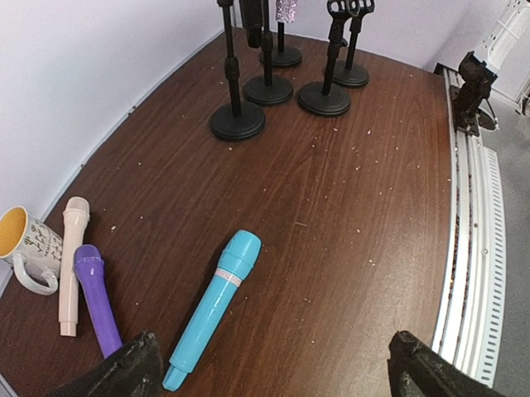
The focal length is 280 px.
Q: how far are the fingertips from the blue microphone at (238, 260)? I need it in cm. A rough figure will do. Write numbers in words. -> twenty-six centimetres
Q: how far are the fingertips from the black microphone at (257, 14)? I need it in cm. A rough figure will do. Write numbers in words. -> forty centimetres
